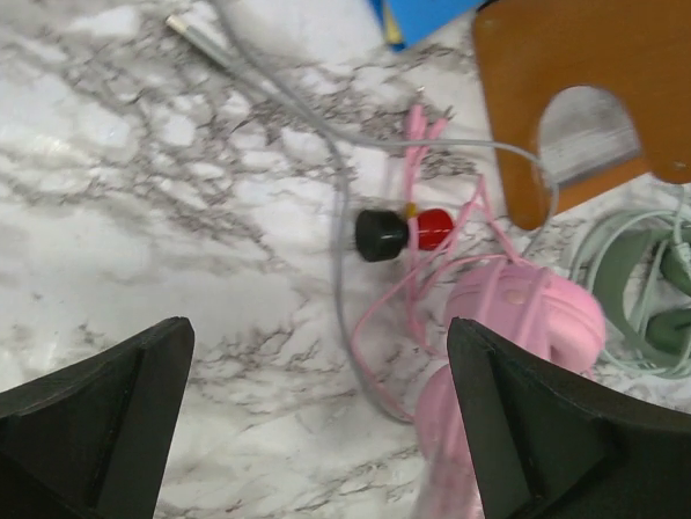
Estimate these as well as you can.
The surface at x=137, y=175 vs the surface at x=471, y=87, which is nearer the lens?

The nearer one is the surface at x=137, y=175.

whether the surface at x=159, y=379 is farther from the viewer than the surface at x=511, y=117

No

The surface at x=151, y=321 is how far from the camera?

Roughly 31.4 centimeters.

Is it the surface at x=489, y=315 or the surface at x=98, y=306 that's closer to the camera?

That would be the surface at x=489, y=315.

